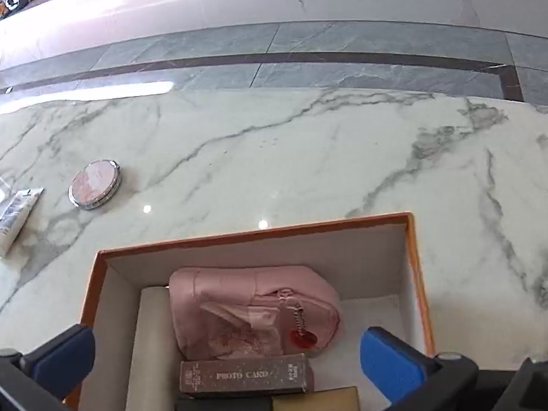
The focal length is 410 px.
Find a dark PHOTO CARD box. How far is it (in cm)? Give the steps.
Location: (245, 374)
Edge pixels: (244, 358), (247, 395)
Size in the image = sqrt((247 - 244)^2 + (395 - 358)^2) = 37 px
True size: about 2.6 cm
Distance = focal length * true size / size in the image = 410 * 2.6 / 37 = 28.8 cm
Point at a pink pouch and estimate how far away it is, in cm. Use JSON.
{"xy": [248, 307], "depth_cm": 28.0}
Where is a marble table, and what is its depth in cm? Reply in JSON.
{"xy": [348, 157], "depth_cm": 40.8}
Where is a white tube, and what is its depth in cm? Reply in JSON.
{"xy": [14, 221], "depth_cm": 47.7}
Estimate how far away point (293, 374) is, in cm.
26.5
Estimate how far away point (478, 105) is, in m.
0.406
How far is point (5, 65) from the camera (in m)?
1.945
